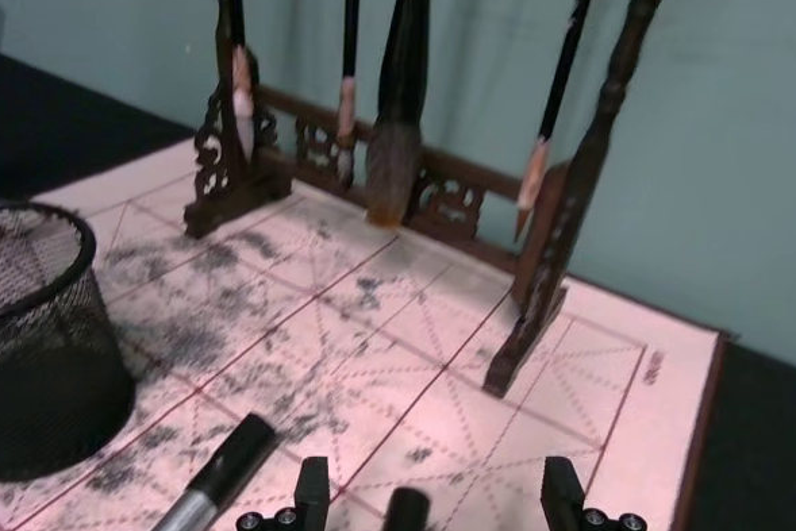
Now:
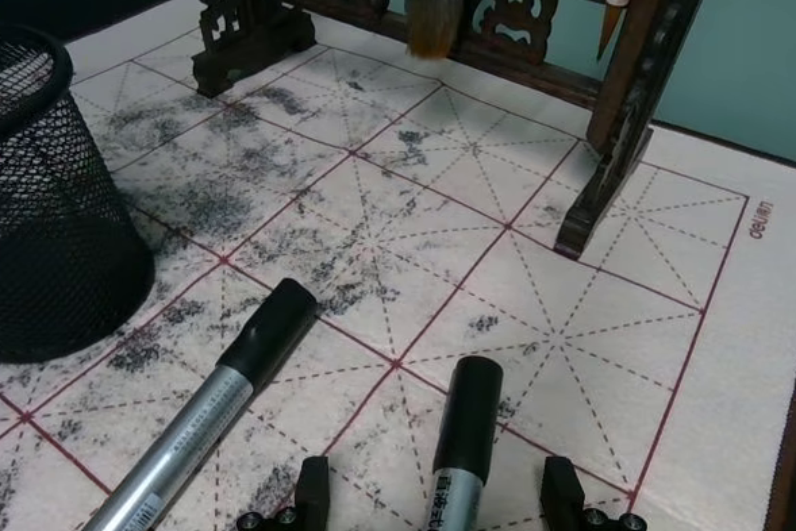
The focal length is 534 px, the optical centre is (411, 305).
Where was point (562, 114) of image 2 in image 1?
[494, 271]
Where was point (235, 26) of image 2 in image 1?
[224, 182]
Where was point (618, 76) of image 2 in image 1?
[531, 255]
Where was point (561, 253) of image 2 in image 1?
[489, 392]
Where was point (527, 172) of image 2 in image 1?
[464, 318]
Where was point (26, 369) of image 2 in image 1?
[10, 488]
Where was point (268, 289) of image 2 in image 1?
[235, 420]
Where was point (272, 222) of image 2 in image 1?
[242, 357]
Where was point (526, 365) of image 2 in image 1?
[452, 494]
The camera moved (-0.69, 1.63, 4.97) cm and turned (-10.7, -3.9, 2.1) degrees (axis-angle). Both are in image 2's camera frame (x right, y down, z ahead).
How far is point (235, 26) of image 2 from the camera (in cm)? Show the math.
Same point in image 1: (224, 182)
Lens distortion: small
Without the rotation = (224, 182) rotated by (10.7, 3.9, -2.1) degrees = (247, 82)
Disparity in y = 82 - 26 = 56 px
Pixels from centre = 82 - 305 = -223 px
Depth = (focal length * move down - pixels from centre * move ahead) / disparity = (534 * 1.63 - (-223) * 4.97) / 56 = (870.42 - (-1108.31)) / 56 = 1978.73 / 56 = 35.3 cm
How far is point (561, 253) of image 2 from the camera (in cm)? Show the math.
Same point in image 1: (489, 392)
Lens distortion: small
Without the rotation = (489, 392) rotated by (10.7, 3.9, -2.1) degrees = (527, 288)
Disparity in y = 288 - 253 = 35 px
Pixels from centre = 288 - 305 = -17 px
Depth = (focal length * move down - pixels from centre * move ahead) / disparity = (534 * 1.63 - (-17) * 4.97) / 35 = (870.42 - (-84.49)) / 35 = 954.91 / 35 = 27.3 cm
